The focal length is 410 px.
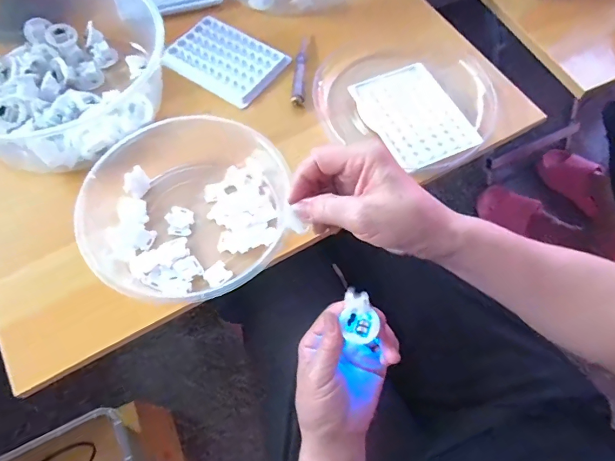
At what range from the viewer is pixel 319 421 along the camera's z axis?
335 millimetres

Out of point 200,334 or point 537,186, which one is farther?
point 537,186

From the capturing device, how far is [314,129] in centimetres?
44.7

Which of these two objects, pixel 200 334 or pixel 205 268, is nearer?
pixel 205 268

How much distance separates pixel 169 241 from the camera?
1.305ft

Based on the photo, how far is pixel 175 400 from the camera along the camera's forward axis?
84.3 cm

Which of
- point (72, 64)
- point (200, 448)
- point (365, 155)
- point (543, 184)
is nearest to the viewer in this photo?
point (365, 155)

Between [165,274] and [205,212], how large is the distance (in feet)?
0.237

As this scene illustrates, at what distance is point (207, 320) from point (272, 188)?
557mm

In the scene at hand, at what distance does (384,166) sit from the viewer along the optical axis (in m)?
0.294

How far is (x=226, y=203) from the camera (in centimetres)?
41.6

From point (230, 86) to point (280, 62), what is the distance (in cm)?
6.8

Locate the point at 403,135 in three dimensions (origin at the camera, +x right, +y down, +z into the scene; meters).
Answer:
(0.104, -0.102, 0.449)

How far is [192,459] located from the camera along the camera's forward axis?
0.803 meters

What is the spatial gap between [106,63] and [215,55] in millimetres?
126

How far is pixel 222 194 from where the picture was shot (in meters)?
0.422

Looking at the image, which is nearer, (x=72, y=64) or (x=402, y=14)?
(x=72, y=64)

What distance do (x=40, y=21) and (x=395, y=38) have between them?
0.425m

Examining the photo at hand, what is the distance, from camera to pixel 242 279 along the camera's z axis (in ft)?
1.134

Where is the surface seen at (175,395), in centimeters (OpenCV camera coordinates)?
(-27.0, 34.0, 84.5)

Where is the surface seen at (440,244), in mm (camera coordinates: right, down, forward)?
(97, 10, 298)

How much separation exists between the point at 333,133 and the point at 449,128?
12.9 cm

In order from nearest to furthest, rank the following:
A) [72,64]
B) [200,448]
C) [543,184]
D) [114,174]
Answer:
[114,174] < [72,64] < [200,448] < [543,184]
